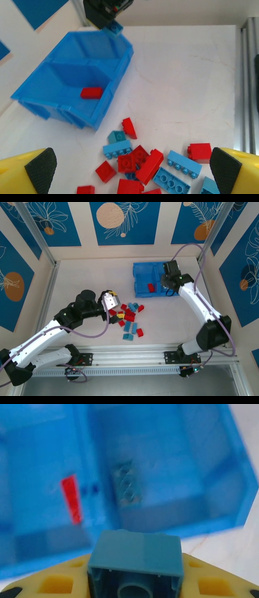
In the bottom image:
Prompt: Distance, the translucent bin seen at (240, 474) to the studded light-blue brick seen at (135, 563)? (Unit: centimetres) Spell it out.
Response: Seventeen centimetres.

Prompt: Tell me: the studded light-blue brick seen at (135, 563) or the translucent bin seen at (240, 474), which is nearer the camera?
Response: The studded light-blue brick.

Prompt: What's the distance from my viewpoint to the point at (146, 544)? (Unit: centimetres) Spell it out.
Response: Eight centimetres.

